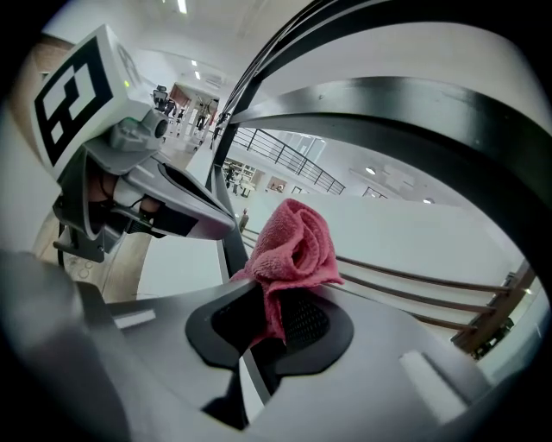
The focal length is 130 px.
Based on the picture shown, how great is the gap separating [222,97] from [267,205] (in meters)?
6.738

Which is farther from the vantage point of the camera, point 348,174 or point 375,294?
point 348,174

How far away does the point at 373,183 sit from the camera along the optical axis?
16.825ft

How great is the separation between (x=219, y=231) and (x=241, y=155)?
4.169 meters

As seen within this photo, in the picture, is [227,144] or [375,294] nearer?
[227,144]

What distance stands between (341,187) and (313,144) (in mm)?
2896

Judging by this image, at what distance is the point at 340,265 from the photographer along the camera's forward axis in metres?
1.245

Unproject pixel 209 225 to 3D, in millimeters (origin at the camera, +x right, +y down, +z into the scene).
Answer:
(-61, 10, 110)

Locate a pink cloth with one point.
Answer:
(293,246)

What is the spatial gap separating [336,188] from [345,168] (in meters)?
1.146

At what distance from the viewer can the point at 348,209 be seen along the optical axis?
1339 mm

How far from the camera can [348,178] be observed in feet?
21.522

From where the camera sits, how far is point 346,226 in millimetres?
1312

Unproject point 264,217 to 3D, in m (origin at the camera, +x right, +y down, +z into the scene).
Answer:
(-0.231, 0.066, 2.595)

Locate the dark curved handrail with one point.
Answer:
[448, 120]

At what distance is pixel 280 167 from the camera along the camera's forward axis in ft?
14.737

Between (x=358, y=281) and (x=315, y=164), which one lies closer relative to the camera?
(x=358, y=281)

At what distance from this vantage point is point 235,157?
3701 millimetres

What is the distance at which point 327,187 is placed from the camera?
6.264 m
